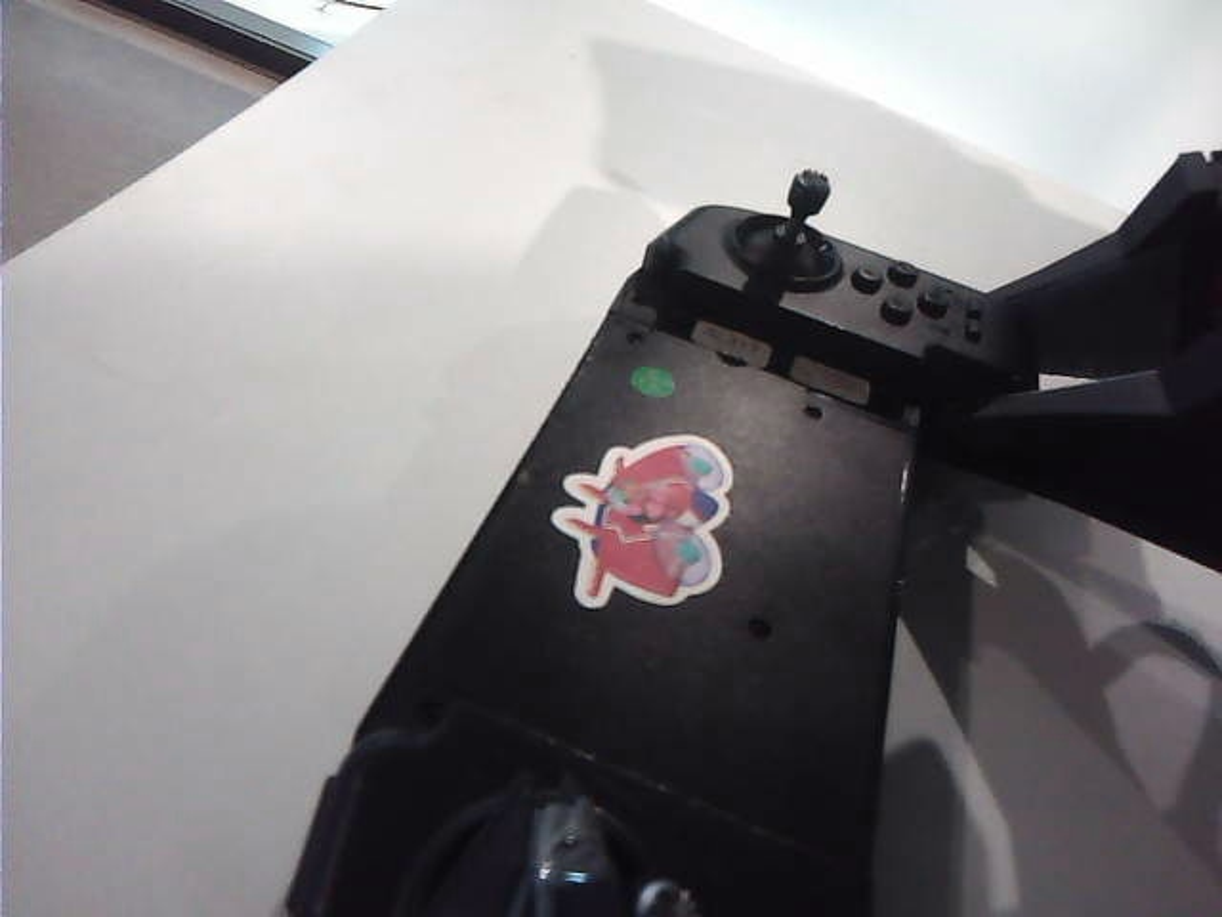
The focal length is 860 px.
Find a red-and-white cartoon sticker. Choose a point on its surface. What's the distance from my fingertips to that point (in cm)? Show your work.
Where the fingertips would meet: at (542, 808), depth ≈ 9.5 cm
Red-and-white cartoon sticker: at (655, 501), depth ≈ 17.2 cm
Forward = object depth - fingertip depth = 17.2 - 9.5 = 7.7 cm
Right of the fingertips ≈ 1.5 cm
Down from the fingertips ≈ -3.0 cm
Straight-line distance = sqrt(forward^2 + right^2 + down^2) = sqrt(7.7^2 + 1.5^2 + (-3.0)^2) = 8.4 cm
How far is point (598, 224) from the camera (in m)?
0.28
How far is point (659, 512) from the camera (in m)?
0.17
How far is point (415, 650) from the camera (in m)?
0.14
